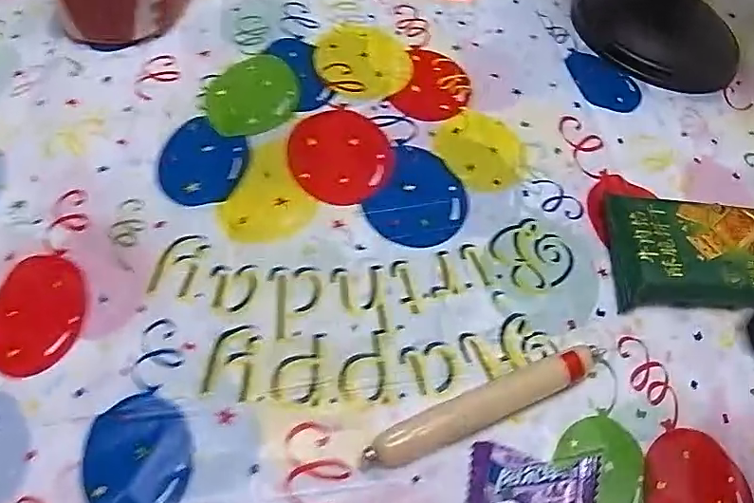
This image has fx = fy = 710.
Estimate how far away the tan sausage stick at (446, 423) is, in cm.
23.8
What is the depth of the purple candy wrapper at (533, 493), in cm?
22.6
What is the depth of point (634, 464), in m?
0.23
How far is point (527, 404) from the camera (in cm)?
23.2
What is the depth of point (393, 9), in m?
0.33
